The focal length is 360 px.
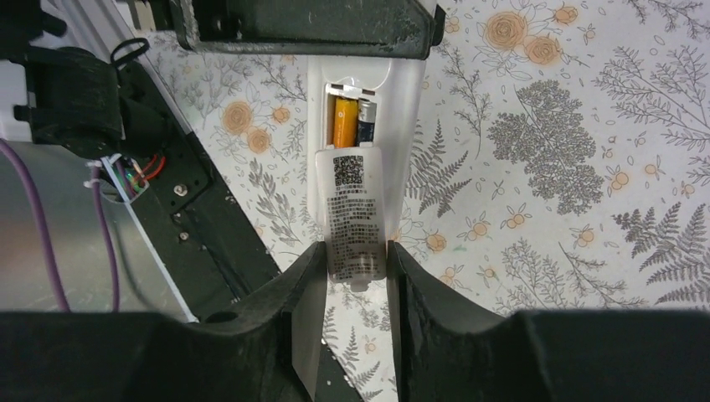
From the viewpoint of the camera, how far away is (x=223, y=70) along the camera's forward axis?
0.430 metres

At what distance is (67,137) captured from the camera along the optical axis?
317 millimetres

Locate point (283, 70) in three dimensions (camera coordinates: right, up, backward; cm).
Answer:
(-8.5, 15.3, -41.1)

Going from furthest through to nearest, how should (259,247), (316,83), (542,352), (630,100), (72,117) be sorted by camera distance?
(259,247), (630,100), (72,117), (316,83), (542,352)

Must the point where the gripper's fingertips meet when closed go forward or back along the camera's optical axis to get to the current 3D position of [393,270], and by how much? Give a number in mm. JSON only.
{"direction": "back", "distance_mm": 33}

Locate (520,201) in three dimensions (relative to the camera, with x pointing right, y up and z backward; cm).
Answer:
(15.5, 0.4, -34.5)

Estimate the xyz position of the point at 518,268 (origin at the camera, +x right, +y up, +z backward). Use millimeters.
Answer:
(152, -60, -342)

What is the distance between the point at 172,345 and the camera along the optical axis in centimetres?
3.4

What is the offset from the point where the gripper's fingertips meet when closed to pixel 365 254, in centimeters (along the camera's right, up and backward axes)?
(0.4, -0.1, 0.5)

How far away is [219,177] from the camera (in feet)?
1.385

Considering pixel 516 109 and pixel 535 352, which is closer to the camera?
pixel 535 352

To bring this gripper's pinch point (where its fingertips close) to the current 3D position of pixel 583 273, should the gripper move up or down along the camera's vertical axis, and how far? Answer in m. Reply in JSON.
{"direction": "down", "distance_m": 0.044}

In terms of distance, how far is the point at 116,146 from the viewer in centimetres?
36.4

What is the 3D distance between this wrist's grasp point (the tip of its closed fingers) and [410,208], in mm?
226

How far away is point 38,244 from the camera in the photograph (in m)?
0.481

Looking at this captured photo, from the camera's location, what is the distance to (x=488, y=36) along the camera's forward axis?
36.0 centimetres

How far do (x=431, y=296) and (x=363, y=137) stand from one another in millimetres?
83

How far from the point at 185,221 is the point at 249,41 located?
0.349 meters

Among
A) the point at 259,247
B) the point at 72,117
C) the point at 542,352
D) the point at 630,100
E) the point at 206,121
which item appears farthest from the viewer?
the point at 206,121

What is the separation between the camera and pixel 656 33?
1.069 ft

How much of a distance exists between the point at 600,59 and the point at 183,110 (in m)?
0.453

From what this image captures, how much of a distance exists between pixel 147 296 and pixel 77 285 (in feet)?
0.363

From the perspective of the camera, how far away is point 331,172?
0.131 metres

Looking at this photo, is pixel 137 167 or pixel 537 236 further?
pixel 137 167

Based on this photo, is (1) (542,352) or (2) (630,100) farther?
(2) (630,100)

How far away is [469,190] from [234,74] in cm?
30.0

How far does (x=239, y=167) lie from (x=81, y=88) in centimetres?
15.9
